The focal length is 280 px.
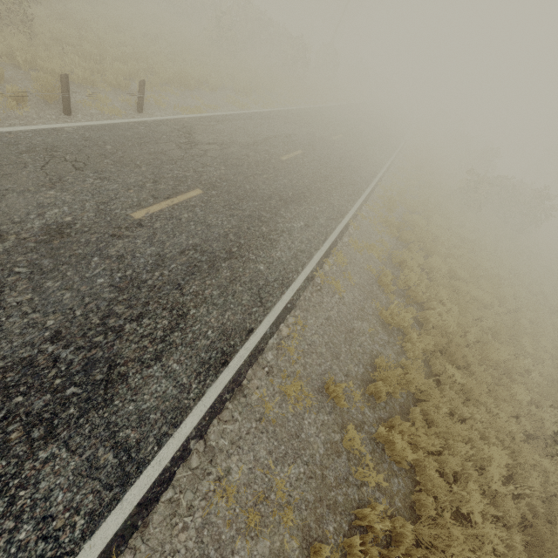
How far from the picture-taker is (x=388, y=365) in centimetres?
644

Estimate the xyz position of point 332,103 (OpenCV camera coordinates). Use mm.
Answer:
(5108, -16736, 26578)

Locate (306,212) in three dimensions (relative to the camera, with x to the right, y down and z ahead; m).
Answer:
(0.94, -2.27, 9.51)

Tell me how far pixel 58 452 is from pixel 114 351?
4.27ft

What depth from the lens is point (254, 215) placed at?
796cm

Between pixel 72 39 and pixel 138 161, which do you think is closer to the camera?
pixel 138 161

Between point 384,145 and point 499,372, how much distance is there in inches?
789

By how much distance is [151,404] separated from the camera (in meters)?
3.91

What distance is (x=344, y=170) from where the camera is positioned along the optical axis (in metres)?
14.2

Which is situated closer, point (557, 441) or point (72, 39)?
point (557, 441)

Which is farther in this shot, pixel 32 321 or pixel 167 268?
pixel 167 268

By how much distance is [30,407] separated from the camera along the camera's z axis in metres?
3.32

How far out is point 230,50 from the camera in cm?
2130

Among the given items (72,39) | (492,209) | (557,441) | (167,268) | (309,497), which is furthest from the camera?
(492,209)

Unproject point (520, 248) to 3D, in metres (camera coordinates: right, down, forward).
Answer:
(15.61, -1.95, 18.06)

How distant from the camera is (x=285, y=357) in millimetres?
5586

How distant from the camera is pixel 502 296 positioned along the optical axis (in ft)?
40.1

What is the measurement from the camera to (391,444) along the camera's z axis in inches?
201

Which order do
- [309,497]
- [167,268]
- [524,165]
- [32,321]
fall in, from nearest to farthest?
[32,321] → [309,497] → [167,268] → [524,165]

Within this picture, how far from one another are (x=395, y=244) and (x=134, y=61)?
45.2 feet

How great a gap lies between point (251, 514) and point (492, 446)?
535 centimetres
